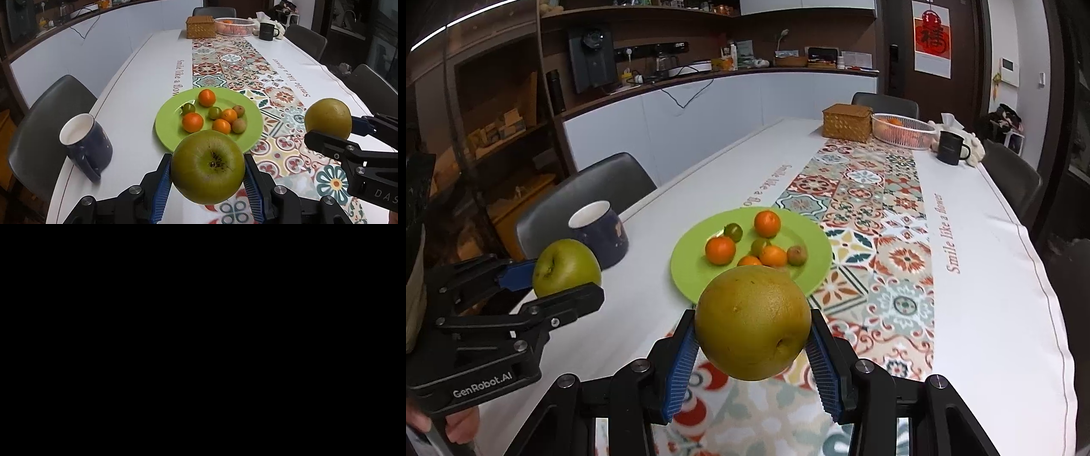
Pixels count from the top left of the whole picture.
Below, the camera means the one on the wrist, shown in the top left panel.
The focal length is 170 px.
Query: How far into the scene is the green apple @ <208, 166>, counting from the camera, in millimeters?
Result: 98
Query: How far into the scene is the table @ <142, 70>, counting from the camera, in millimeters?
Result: 578
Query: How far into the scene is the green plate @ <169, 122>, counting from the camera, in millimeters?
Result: 343
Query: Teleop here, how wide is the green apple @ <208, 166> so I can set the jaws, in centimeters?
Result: 4.8
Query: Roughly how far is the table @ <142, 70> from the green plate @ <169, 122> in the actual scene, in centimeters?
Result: 33.4
